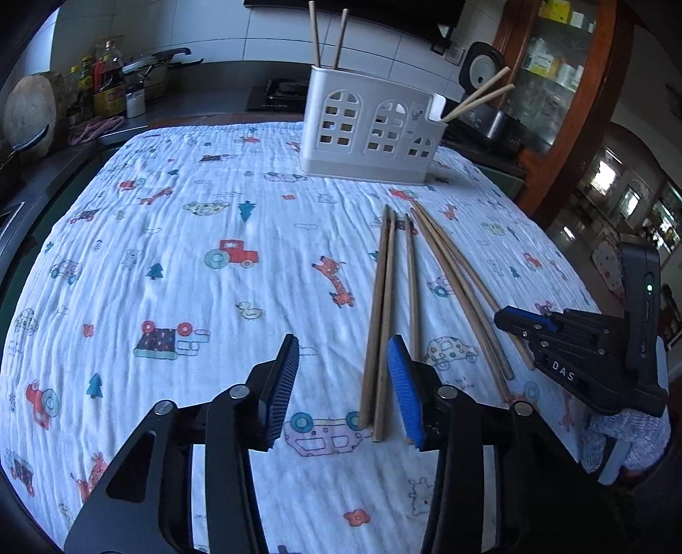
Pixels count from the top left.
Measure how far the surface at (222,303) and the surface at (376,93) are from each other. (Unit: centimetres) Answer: 27.4 cm
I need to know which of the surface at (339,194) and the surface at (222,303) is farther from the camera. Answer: the surface at (339,194)
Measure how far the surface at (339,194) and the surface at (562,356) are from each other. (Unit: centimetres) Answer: 27.7 cm
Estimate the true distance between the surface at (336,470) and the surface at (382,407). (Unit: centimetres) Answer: 4.9 cm
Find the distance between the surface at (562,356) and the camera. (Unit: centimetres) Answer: 12.5 cm
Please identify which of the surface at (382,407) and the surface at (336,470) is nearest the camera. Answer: the surface at (336,470)
